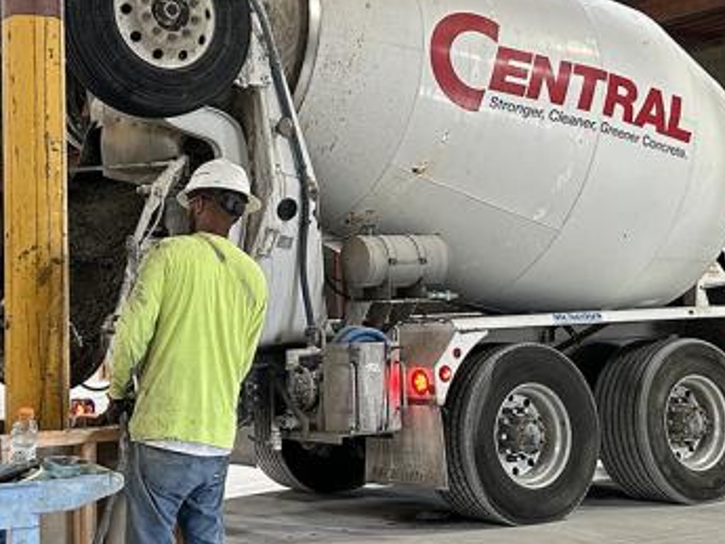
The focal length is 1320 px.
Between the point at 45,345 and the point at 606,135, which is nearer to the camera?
the point at 45,345

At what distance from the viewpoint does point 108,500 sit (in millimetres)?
4564

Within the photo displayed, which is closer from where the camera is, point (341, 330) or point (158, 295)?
point (158, 295)

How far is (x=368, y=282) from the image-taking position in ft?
24.5

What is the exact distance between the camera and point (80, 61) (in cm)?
590

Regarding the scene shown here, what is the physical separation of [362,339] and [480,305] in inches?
64.5

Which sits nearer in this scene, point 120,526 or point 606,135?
point 120,526

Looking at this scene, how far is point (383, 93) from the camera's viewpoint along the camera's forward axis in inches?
288

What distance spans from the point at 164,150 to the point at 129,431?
239 cm

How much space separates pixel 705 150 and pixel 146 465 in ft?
18.8

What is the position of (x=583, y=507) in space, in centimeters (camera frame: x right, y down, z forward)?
(142, 152, 872)

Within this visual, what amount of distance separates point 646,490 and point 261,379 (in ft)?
9.20

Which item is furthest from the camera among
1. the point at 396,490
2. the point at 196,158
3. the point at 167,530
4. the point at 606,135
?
the point at 396,490

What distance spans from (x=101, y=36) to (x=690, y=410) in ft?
16.2

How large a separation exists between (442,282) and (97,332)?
7.92ft

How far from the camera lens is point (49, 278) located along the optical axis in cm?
468

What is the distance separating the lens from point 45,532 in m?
4.40

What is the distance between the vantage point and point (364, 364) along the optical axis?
704cm

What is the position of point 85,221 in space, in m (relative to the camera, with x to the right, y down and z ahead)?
(-1.43, -0.26, 6.73)

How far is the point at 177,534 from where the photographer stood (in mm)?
4761

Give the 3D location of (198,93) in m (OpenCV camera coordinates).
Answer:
(-0.78, -0.85, 6.17)

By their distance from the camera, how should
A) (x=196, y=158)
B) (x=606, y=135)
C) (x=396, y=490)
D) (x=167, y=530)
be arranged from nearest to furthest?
(x=167, y=530)
(x=196, y=158)
(x=606, y=135)
(x=396, y=490)

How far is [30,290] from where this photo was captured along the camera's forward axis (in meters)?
4.64
